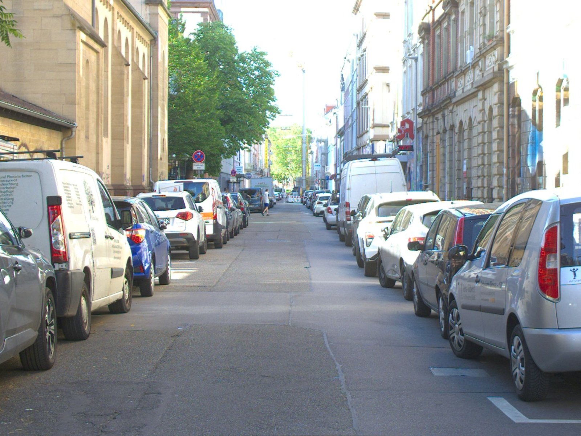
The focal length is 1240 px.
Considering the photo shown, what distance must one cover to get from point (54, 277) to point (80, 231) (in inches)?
77.0

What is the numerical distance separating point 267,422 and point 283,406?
0.72m

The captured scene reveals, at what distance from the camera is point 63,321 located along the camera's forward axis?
443 inches

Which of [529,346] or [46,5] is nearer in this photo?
[529,346]

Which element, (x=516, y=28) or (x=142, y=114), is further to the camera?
(x=142, y=114)

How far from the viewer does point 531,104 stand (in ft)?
103

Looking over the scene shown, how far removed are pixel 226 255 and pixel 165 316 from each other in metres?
16.0

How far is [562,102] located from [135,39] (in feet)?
91.1

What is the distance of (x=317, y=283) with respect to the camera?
73.1 ft

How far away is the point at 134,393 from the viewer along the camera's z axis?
9900 millimetres

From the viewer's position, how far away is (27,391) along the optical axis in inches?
393

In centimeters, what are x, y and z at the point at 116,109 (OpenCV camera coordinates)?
(-657, -407, 4697)

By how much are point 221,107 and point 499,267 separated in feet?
186

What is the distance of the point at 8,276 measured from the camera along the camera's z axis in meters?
9.03

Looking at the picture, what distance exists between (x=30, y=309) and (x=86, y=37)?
28433 millimetres

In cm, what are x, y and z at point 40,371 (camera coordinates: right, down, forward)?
(-214, 131, 1072)

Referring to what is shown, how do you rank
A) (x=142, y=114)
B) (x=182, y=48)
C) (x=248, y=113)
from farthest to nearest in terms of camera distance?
(x=248, y=113) → (x=182, y=48) → (x=142, y=114)

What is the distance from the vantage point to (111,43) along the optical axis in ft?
134

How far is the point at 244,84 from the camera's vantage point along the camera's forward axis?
257ft

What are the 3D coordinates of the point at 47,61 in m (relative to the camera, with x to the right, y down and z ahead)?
(-7.25, -4.63, 37.13)

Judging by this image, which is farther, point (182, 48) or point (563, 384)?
point (182, 48)

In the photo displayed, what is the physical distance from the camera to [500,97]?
33.9 m

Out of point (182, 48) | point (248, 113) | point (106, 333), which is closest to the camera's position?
point (106, 333)
